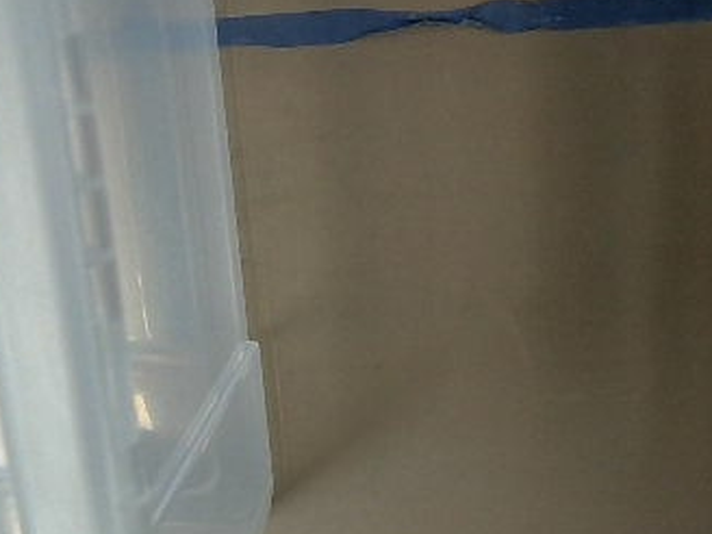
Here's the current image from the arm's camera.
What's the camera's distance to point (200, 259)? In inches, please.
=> It's roughly 12.6 in from the lens.
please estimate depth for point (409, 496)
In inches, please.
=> 13.6 in or so.
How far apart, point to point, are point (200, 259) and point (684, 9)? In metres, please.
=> My estimate is 0.164 m.
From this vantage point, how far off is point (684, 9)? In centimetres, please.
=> Close to 27.5 cm.
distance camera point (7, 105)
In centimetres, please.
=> Point (7, 105) sits about 22.6 cm away.
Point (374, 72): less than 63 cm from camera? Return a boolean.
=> True
